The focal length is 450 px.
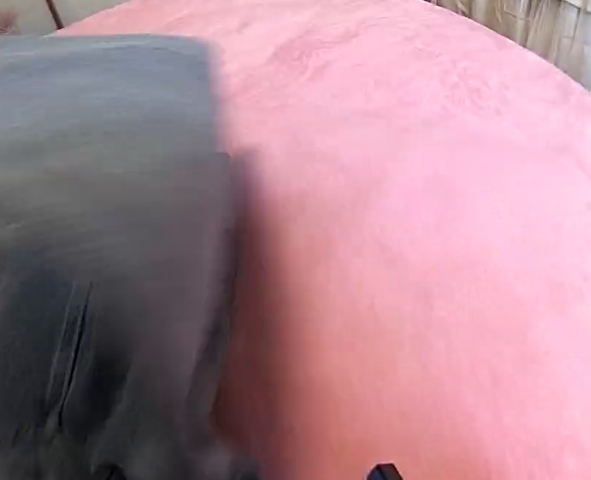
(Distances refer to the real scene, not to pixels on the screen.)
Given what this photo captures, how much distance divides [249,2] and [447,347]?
667 mm

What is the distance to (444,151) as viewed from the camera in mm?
243

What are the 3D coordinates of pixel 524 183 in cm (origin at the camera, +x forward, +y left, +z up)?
(21.6, -12.0, 3.6)

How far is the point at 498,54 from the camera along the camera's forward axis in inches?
14.00

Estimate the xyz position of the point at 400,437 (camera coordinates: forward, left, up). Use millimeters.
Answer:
(129, -34, -60)

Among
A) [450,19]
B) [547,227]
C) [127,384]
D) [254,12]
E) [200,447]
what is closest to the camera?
[200,447]

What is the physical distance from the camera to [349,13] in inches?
19.50

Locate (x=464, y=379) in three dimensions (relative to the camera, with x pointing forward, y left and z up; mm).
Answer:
(140, -58, -44)

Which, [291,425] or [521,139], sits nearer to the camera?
[291,425]

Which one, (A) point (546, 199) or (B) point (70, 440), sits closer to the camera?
(B) point (70, 440)

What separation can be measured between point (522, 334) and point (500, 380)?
0.076 feet

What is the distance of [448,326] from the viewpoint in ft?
0.516

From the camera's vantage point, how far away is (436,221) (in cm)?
20.0

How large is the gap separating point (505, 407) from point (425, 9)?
1.607 feet

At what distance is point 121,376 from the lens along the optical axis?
15.0cm

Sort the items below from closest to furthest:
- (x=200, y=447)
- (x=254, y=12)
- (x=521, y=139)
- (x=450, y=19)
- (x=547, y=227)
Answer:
(x=200, y=447) < (x=547, y=227) < (x=521, y=139) < (x=450, y=19) < (x=254, y=12)

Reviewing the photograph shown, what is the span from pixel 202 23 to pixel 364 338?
23.02 inches

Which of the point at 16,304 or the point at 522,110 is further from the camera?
the point at 522,110

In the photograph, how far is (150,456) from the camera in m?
0.118

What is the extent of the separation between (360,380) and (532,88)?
0.284 meters

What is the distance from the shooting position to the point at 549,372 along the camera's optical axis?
137 mm

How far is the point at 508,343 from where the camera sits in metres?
0.148

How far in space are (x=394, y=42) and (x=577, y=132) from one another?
0.195 m
